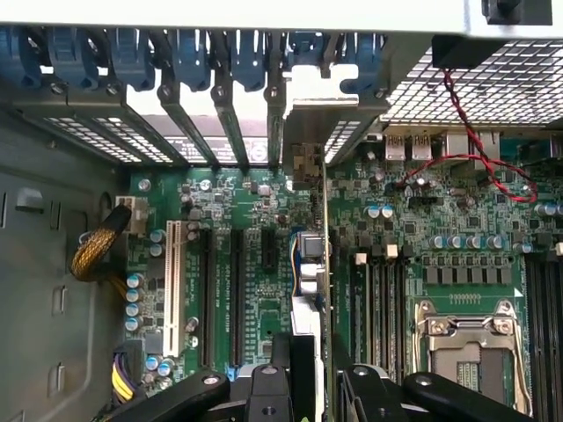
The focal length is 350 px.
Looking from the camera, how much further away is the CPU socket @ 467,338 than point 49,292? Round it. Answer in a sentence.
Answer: Relative to the camera, the CPU socket @ 467,338 is deeper than point 49,292 by 6 centimeters.
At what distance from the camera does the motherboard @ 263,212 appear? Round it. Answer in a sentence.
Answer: The depth of the motherboard @ 263,212 is 24 centimeters.
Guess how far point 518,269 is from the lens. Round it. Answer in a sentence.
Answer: The photo places point 518,269 at a depth of 24 centimeters.
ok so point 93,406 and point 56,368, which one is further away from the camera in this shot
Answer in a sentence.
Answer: Comparing point 93,406 with point 56,368, the object at greater depth is point 93,406.
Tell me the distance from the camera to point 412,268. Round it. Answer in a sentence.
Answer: Point 412,268 has a depth from the camera of 24 centimeters.
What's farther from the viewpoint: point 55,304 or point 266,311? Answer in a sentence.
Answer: Looking at point 55,304 and point 266,311, the one further back is point 266,311.
